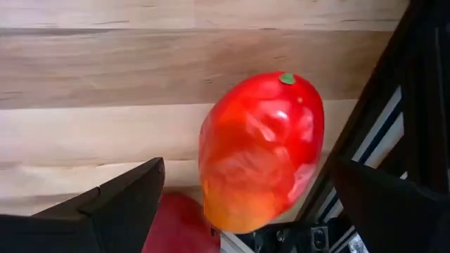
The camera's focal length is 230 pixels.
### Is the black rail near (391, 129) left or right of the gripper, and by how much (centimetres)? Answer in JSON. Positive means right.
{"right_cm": 9.4}

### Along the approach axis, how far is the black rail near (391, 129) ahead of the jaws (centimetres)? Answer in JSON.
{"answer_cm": 4.0}

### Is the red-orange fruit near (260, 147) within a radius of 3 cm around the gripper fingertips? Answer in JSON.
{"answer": true}

